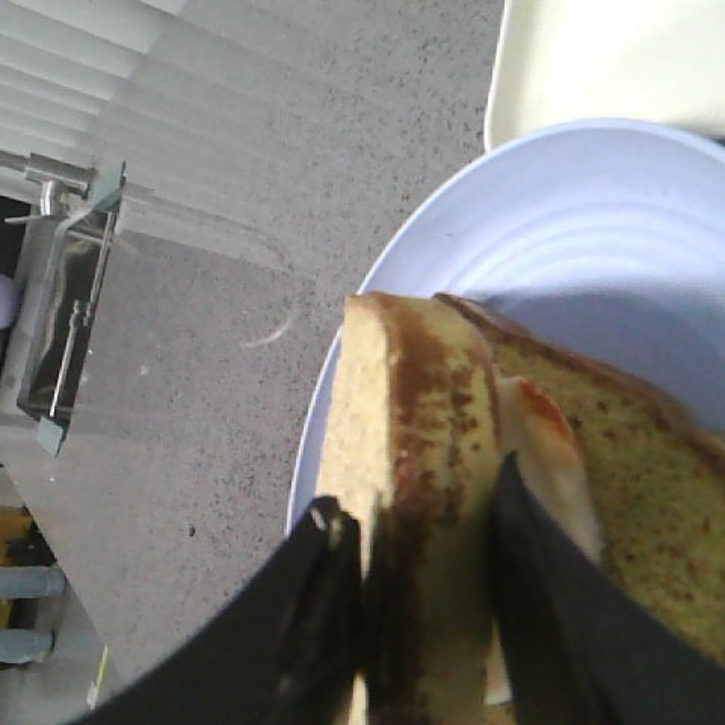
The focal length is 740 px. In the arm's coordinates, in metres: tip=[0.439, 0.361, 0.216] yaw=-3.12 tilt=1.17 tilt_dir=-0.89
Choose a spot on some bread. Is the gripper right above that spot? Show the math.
Bread: pixel (687, 506)
Going straight down, the gripper lands at: (692, 582)
Offset right in the picture ~ 0.001 m
Offset up in the picture ~ 0.015 m
Picture right, in the arm's axes = (cos(yaw), sin(yaw)) = (cos(-3.12), sin(-3.12)) = (-1.000, -0.022)
Picture up, in the arm's axes = (-sin(yaw), cos(yaw)) = (0.022, -1.000)
Move = offset right * picture right + offset up * picture up = 0.001 * (-1.000, -0.022) + 0.015 * (0.022, -1.000) = (-0.001, -0.015) m
New position = tip + move = (0.439, 0.361) + (-0.001, -0.015) = (0.438, 0.346) m
Distance to move = sqrt((-0.001)**2 + (-0.015)**2) = 0.015 m
Lined up (within 0.02 m)? 0.015 < 0.02, so yes
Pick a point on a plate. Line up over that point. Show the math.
Plate: pixel (641, 245)
Going straight down, the gripper lands at: (692, 582)
Offset right in the picture ~ -0.008 m
Offset up in the picture ~ 0.089 m
Picture right, in the arm's axes = (cos(yaw), sin(yaw)) = (cos(-3.12), sin(-3.12)) = (-1.000, -0.022)
Picture up, in the arm's axes = (-sin(yaw), cos(yaw)) = (0.022, -1.000)
Move = offset right * picture right + offset up * picture up = -0.008 * (-1.000, -0.022) + 0.089 * (0.022, -1.000) = (0.010, -0.089) m
New position = tip + move = (0.439, 0.361) + (0.010, -0.089) = (0.449, 0.272) m
Distance to move = sqrt(0.010**2 + (-0.089)**2) = 0.090 m
Lined up already (within 0.02 m)? 0.090 >= 0.02, so no
